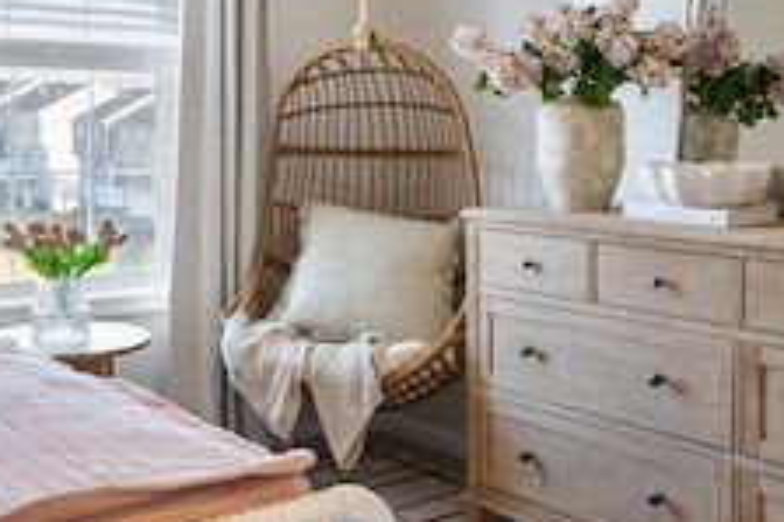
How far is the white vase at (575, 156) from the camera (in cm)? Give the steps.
Edges: (577, 99), (577, 213)
Real size ≈ 29.0 cm
Apparent size = 213 - 99 = 114 px
Focal length ≈ 1130 px
Depth = focal length * real size / apparent size = 1130 * 29.0 / 114 = 287.5 cm
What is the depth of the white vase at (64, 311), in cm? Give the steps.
Edges: (60, 277), (60, 353)
Real size ≈ 20.0 cm
Apparent size = 353 - 277 = 76 px
Depth = focal length * real size / apparent size = 1130 * 20.0 / 76 = 297.4 cm
